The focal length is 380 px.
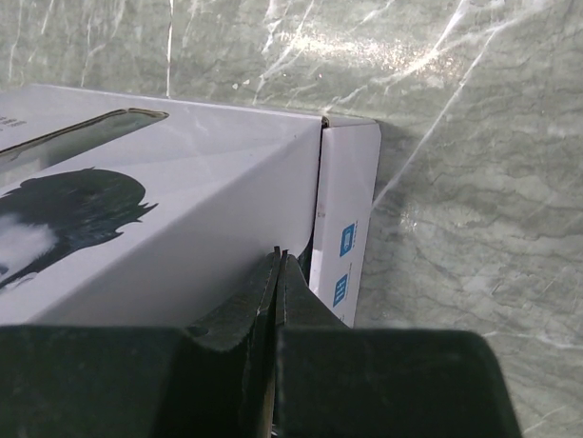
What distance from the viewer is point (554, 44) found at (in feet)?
0.511

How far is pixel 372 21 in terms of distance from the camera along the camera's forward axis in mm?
195

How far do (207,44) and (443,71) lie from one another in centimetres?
16.2

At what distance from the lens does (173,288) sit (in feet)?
0.358

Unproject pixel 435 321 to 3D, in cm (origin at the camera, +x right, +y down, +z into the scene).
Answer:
(8.3, 5.9, 21.5)

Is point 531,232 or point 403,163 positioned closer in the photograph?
point 531,232

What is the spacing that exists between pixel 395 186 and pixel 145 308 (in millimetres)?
152

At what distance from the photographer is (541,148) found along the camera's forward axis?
0.167 metres

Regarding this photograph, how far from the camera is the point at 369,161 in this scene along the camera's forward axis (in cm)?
19.9

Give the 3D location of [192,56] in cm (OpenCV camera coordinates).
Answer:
(-7.2, -11.8, 27.0)

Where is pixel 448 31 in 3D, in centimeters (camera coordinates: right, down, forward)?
(7.5, -9.0, 17.7)

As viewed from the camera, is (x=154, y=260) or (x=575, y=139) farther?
(x=575, y=139)

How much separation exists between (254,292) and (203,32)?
0.224 meters

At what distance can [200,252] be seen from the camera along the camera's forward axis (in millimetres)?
115

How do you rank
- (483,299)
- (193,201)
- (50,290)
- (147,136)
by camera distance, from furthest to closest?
(483,299) → (147,136) → (193,201) → (50,290)

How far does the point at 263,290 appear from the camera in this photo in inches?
4.04

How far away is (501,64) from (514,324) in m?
0.129

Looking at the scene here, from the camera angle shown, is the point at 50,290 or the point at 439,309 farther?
the point at 439,309

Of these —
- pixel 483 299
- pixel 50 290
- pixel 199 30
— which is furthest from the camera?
pixel 199 30

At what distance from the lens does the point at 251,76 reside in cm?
24.6

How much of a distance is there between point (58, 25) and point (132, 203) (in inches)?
13.58

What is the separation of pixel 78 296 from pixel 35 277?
1.4cm

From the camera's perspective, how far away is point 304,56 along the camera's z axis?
0.221 meters
